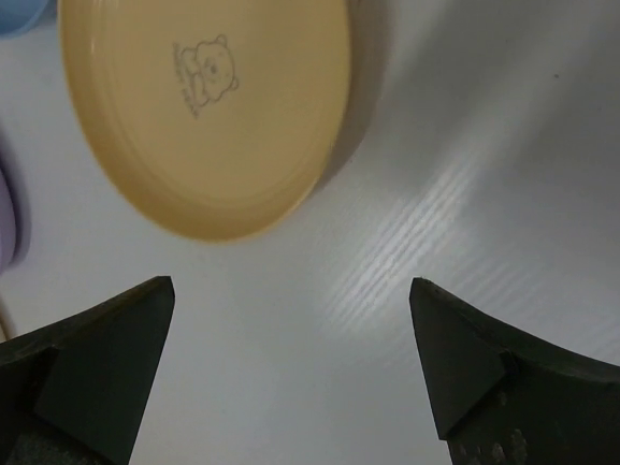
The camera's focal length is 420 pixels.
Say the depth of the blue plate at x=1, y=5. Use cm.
Around 31.3 cm.
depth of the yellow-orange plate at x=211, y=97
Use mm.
I'd estimate 250 mm.
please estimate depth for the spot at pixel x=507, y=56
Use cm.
17.4 cm.
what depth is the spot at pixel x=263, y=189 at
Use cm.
About 24.9 cm.
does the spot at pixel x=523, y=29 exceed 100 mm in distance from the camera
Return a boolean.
True
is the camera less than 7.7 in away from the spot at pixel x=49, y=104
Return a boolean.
False
